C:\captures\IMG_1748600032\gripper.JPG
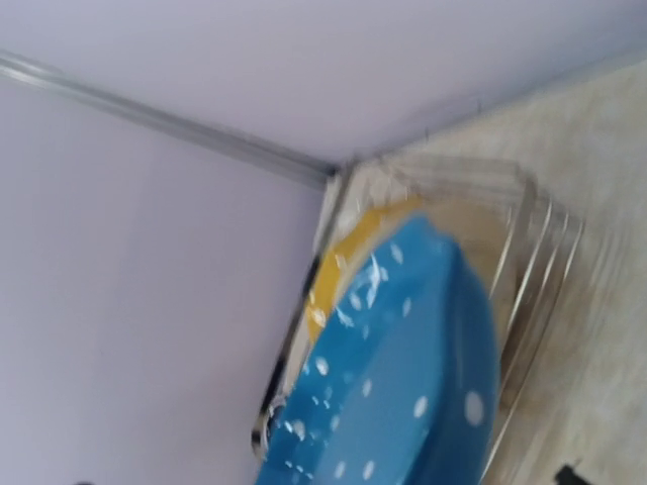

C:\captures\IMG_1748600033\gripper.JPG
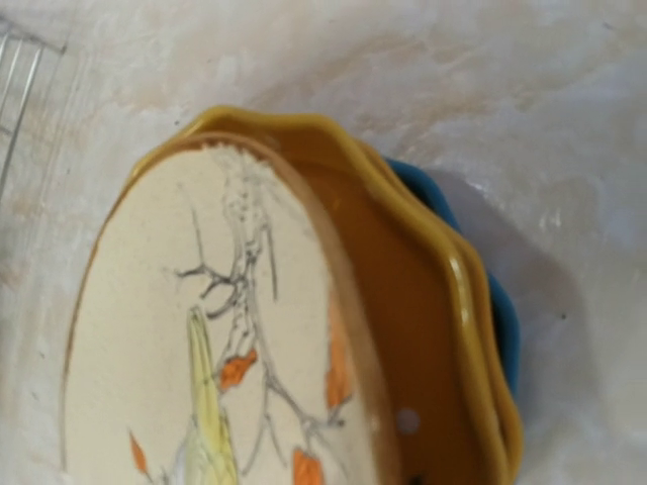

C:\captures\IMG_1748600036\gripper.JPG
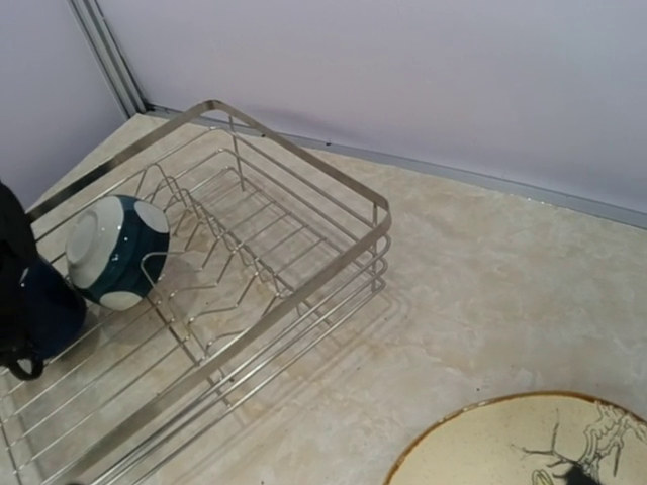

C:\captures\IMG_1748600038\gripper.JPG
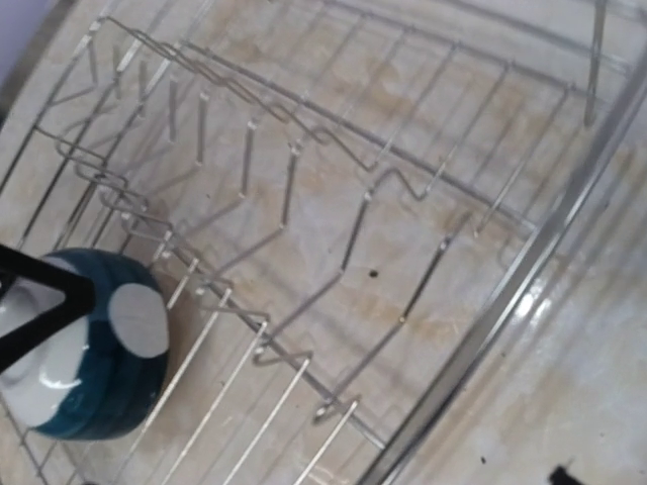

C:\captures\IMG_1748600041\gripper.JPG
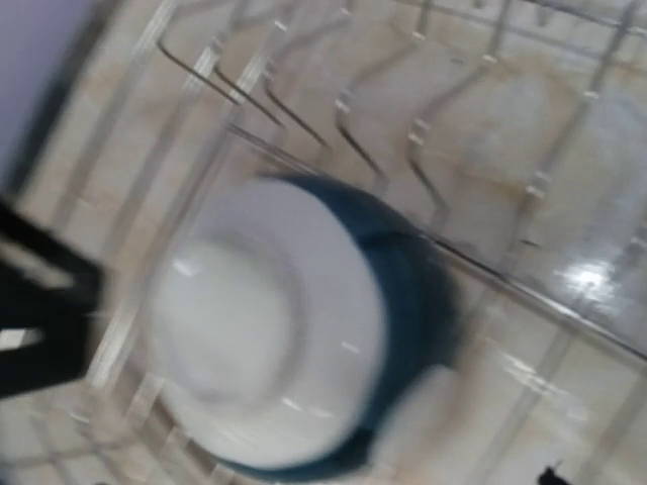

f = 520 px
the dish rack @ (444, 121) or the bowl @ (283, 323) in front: bowl
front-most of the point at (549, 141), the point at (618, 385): point at (618, 385)
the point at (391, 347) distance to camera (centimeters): 14.4
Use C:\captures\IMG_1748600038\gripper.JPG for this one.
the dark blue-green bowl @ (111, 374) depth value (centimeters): 24.2
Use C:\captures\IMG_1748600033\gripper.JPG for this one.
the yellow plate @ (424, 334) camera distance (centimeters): 10.7
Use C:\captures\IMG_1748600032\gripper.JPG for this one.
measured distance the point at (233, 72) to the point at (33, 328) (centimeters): 48.4
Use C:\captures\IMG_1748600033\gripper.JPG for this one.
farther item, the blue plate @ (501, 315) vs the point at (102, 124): point at (102, 124)
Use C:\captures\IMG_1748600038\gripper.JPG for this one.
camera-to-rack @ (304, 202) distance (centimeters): 28.5
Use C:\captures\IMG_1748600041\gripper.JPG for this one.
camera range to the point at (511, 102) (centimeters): 21.5
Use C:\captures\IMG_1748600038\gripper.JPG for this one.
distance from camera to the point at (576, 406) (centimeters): 19.3
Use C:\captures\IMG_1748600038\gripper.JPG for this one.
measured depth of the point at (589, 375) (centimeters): 19.3
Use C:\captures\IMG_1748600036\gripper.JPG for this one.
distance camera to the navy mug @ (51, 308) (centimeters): 43.2
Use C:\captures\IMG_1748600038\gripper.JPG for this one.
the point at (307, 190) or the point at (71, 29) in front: point at (307, 190)
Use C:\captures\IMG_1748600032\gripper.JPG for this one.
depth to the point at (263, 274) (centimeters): 91.2
